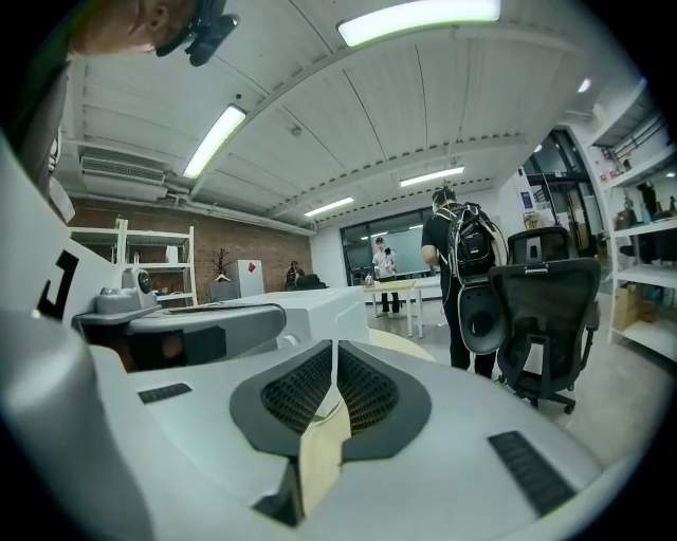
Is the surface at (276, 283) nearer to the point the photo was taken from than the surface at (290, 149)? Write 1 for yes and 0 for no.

0

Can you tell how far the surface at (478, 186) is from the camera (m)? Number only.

3.18

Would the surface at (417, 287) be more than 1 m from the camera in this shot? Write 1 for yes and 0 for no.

1

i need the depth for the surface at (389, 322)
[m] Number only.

2.87

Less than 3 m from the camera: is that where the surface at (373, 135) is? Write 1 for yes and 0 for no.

1

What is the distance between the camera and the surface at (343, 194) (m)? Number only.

3.77

